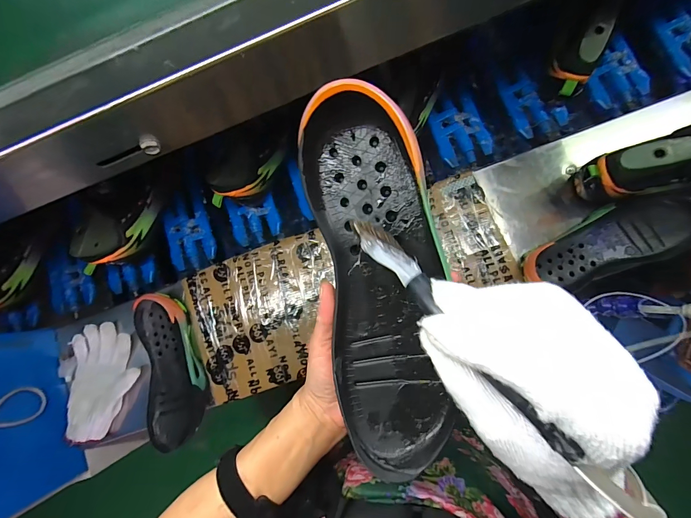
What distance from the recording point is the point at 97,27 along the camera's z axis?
263mm

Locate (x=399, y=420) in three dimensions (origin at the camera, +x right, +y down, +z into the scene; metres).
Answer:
(0.043, 0.127, 0.267)

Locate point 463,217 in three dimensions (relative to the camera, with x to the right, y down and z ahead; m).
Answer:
(0.203, -0.071, 0.581)

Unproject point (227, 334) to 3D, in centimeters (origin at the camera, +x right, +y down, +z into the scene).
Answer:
(-21.5, 13.7, 61.6)

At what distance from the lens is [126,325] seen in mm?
644

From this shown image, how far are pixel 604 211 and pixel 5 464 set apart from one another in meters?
1.02

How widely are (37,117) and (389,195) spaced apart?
26.7 centimetres

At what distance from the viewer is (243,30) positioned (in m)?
0.24

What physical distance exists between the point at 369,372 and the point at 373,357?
0.01 metres

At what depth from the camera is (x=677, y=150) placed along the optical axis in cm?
43.2

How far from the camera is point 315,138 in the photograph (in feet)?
0.78

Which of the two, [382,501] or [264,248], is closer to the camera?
[382,501]

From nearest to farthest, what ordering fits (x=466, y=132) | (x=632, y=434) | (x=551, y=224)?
1. (x=632, y=434)
2. (x=551, y=224)
3. (x=466, y=132)

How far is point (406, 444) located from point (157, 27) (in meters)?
0.37

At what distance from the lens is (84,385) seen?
62.1cm

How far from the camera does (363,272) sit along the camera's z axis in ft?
0.86

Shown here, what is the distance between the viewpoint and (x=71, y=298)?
2.298ft

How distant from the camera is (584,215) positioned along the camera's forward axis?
1.852 ft

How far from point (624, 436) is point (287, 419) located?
0.804 feet

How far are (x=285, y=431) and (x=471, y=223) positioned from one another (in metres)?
0.44

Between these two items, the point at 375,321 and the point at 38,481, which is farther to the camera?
the point at 38,481

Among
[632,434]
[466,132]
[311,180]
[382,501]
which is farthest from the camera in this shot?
[466,132]
